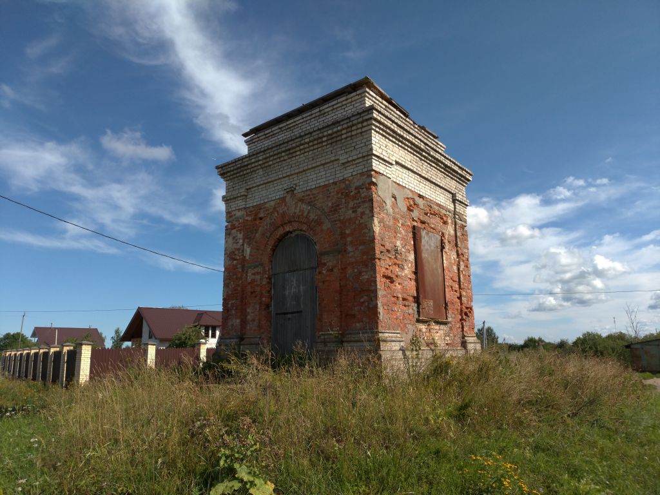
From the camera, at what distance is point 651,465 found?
17.1 feet

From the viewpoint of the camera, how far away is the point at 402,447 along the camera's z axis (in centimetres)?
452

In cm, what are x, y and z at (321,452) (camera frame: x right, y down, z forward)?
(-8, 210, 438)

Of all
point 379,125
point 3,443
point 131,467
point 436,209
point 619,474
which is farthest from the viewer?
point 436,209

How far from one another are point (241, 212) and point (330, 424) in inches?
245

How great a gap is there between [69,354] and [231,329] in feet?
27.6

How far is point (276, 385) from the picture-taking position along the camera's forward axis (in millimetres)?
5332

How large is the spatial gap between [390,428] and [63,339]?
59075mm

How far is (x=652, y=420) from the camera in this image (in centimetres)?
704

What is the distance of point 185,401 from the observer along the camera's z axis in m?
4.71

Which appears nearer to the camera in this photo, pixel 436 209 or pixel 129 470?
pixel 129 470

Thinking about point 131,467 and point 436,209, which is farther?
point 436,209

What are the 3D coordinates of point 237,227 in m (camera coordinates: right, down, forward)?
(-2.14, -0.47, 9.88)

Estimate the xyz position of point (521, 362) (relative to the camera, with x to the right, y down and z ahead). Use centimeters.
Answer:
(378, 228, 845)

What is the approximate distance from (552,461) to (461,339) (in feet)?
15.4

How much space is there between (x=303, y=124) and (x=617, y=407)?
8.03 meters

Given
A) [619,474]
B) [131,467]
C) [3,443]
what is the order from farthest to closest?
[3,443], [619,474], [131,467]

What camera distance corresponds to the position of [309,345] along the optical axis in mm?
8125

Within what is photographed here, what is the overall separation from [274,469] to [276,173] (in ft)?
21.2

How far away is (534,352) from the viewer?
35.6 feet

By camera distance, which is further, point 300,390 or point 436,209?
point 436,209

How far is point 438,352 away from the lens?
25.4 ft

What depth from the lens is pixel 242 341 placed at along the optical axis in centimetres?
912
